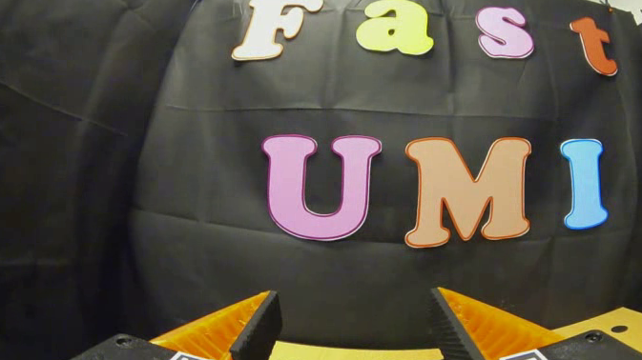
Along the camera's viewing axis, the spot at pixel x=315, y=214 is 730 millimetres out.
Straight-line distance, the spot at pixel x=397, y=220 to the spot at pixel x=172, y=109: 772 millimetres.
From where the picture was taken, the spot at pixel x=397, y=220 is about 689 millimetres away.
From the camera's viewpoint, the farther of the spot at pixel x=521, y=105 and the spot at pixel x=172, y=109 is the spot at pixel x=172, y=109.
By my estimate, the spot at pixel x=185, y=71 is 890 millimetres from the camera.
From the lens, the spot at pixel x=149, y=202 is about 810 millimetres away.
The distance between the camera and the spot at pixel x=129, y=78 comes out to 711 millimetres.
